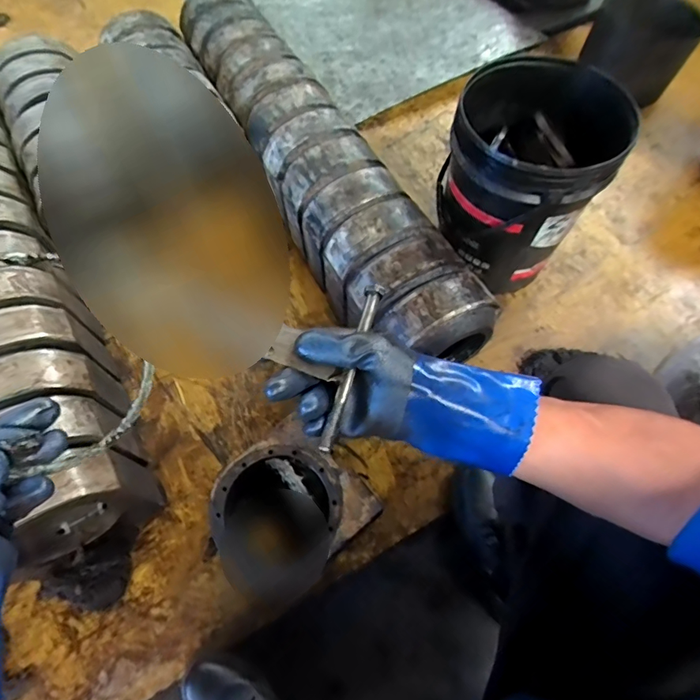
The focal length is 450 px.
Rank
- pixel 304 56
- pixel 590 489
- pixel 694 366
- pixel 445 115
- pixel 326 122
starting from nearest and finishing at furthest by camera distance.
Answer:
1. pixel 590 489
2. pixel 694 366
3. pixel 326 122
4. pixel 445 115
5. pixel 304 56

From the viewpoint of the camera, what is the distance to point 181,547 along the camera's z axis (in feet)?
2.658

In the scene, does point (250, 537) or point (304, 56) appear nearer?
point (250, 537)

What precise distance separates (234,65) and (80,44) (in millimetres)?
1030

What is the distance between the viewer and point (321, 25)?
171.4cm

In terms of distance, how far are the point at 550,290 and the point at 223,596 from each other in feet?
3.203

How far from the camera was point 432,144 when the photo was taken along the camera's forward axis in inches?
52.83

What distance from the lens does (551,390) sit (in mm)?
443

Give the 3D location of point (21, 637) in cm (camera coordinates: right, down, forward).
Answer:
(-55.1, 48.2, 74.9)

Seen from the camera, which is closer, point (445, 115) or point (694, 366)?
point (694, 366)

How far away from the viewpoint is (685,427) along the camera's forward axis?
1.136 feet

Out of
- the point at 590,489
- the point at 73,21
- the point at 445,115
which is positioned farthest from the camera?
the point at 73,21

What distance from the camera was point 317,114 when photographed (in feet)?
3.277

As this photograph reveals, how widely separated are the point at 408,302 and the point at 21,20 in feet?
6.887

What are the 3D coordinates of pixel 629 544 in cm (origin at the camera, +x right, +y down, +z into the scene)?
(24.9, 17.4, 39.8)

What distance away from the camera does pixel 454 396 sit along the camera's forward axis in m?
0.348

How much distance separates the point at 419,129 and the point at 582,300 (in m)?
0.721

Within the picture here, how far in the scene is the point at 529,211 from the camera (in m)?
0.806

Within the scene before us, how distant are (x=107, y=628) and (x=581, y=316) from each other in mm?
1156

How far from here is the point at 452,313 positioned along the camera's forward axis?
2.430 feet

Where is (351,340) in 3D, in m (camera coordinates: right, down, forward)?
(0.002, -0.007, 0.354)

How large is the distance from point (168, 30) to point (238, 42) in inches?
9.10

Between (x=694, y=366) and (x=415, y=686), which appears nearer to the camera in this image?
(x=415, y=686)
